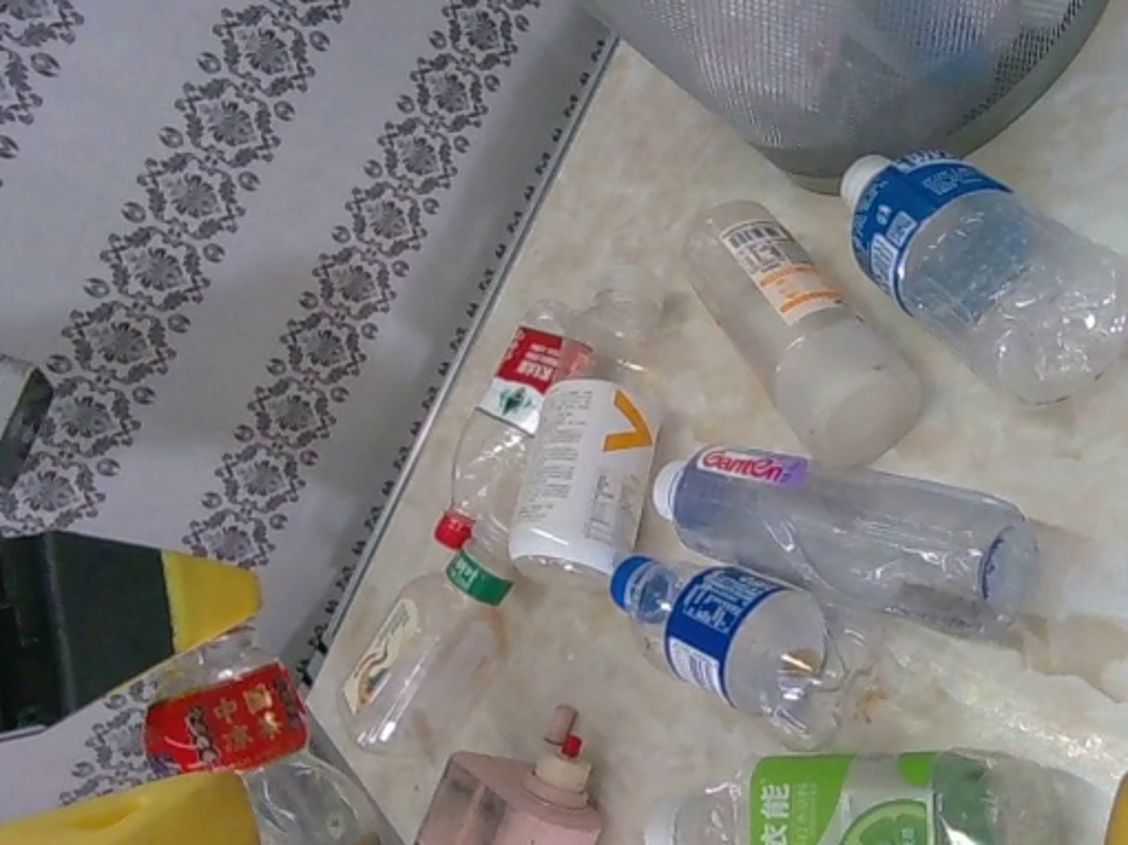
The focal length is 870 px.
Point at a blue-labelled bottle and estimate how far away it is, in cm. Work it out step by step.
Position in the image: (1034, 301)
Edge pixels: (939, 335), (1022, 199)
Size in pixels = sqrt((1022 - 939)^2 + (335 - 199)^2) = 159 px
Actual size ≈ 6.2 cm
Depth = focal length * actual size / size in pixels = 870 * 6.2 / 159 = 33.9 cm
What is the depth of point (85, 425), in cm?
62.7
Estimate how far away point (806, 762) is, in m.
0.320
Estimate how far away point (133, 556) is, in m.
0.285
